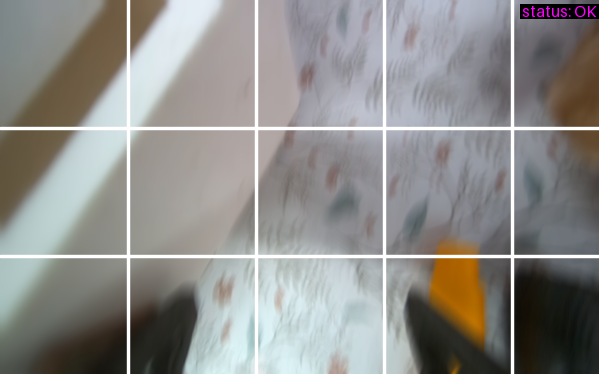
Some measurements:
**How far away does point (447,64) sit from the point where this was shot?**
The range from the camera to point (447,64) is 20.3 centimeters.

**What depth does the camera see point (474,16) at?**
Measured from the camera, point (474,16) is 20.9 centimeters away.

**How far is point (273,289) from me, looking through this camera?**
The camera is separated from point (273,289) by 18.5 centimeters.

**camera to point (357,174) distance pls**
From where the picture was taken, point (357,174) is about 19.4 centimeters away.

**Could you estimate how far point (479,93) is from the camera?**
The distance between the lens and point (479,93) is 19.5 centimeters.

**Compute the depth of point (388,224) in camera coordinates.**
The z-distance from the camera to point (388,224) is 18.4 centimeters.

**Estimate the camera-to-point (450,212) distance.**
The z-distance from the camera to point (450,212) is 18.0 centimeters.

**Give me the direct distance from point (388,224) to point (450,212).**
Point (388,224) and point (450,212) sit about 5.1 centimeters from each other.

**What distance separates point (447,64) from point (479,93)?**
The estimated distance from point (479,93) to point (447,64) is 3.8 centimeters.

